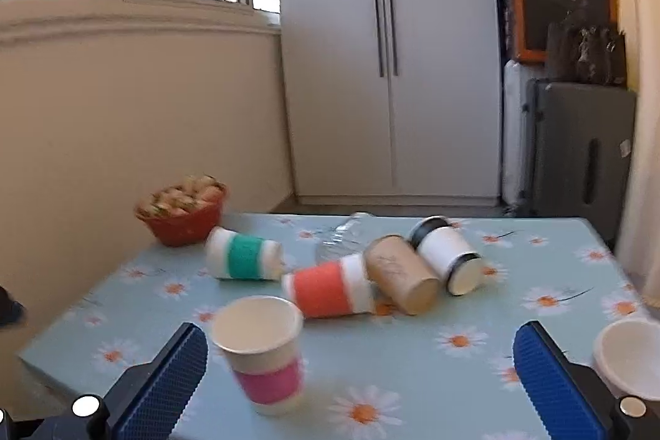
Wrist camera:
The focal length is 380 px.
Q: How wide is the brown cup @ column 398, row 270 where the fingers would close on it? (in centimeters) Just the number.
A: 6.0
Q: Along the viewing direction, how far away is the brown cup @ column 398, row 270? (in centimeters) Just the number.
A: 42.7
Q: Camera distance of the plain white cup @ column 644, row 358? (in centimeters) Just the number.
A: 25.2
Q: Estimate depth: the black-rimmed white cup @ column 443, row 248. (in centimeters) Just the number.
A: 45.8
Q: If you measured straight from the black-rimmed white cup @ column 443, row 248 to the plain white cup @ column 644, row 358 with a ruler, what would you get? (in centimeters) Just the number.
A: 26.9
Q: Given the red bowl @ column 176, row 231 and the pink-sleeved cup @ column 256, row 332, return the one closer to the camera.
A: pink-sleeved cup
